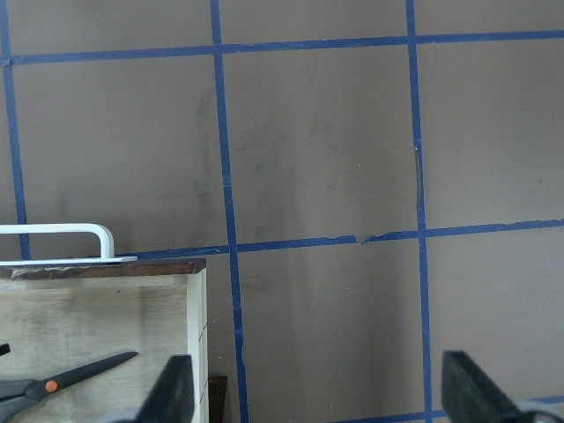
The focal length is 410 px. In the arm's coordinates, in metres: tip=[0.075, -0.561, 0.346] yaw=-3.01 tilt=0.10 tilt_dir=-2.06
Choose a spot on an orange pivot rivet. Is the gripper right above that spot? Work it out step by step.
Orange pivot rivet: pixel (51, 385)
Spot straight below the gripper: (277, 256)
Error right in the picture ≈ -0.213 m
Error up in the picture ≈ -0.097 m
Picture right, in the arm's axes = (cos(yaw), sin(yaw)) = (cos(-3.01), sin(-3.01)) = (-0.991, -0.131)
Picture up, in the arm's axes = (-sin(yaw), cos(yaw)) = (0.131, -0.991)
Move = error right × picture right + error up × picture up = -0.213 × (-0.991, -0.131) + (-0.097) × (0.131, -0.991) = (0.198, 0.124) m
Goal = tip + move = (0.075, -0.561) + (0.198, 0.124) = (0.273, -0.437) m
Length of the move = √(0.198² + 0.124²) = 0.234 m
Lined up (within 0.02 m)? 0.234 ≥ 0.02, so no
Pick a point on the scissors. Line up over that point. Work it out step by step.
Scissors: pixel (22, 394)
Spot straight below the gripper: (277, 256)
Error right in the picture ≈ -0.238 m
Error up in the picture ≈ -0.105 m
Picture right, in the arm's axes = (cos(yaw), sin(yaw)) = (cos(-3.01), sin(-3.01)) = (-0.991, -0.131)
Picture up, in the arm's axes = (-sin(yaw), cos(yaw)) = (0.131, -0.991)
Move = error right × picture right + error up × picture up = -0.238 × (-0.991, -0.131) + (-0.105) × (0.131, -0.991) = (0.222, 0.135) m
Goal = tip + move = (0.075, -0.561) + (0.222, 0.135) = (0.297, -0.426) m
Length of the move = √(0.222² + 0.135²) = 0.260 m
Lined up before the move (within 0.02 m)? 0.260 ≥ 0.02, so no
